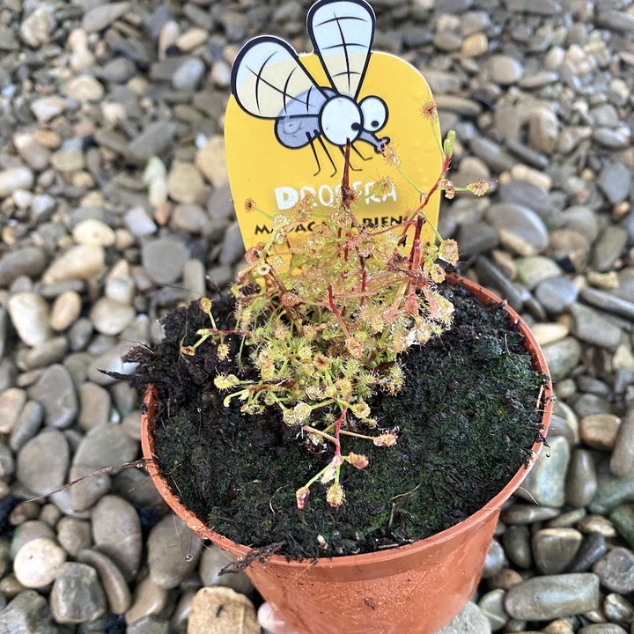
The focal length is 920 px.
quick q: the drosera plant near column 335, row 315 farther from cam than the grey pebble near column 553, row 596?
no

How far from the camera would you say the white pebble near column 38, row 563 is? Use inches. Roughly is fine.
~10 in

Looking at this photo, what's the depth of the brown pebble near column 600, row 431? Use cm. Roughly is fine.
~26 cm

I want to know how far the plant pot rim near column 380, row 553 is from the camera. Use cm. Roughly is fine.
~18 cm

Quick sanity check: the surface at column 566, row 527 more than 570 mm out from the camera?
no

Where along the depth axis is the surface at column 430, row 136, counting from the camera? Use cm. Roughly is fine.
~21 cm

